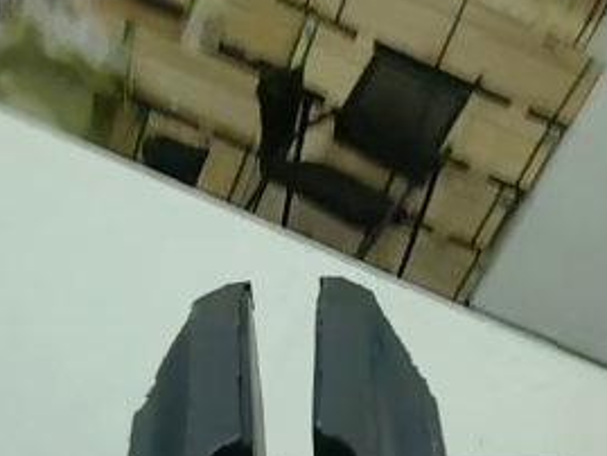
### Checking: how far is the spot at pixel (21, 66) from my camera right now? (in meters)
About 2.30 meters

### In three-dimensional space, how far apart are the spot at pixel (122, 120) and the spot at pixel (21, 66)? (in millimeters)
About 432 millimeters

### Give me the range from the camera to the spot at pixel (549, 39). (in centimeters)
About 262 centimeters

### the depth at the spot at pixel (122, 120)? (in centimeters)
About 264 centimeters

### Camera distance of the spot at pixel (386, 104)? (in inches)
About 100 inches

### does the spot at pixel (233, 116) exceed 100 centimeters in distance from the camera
Yes

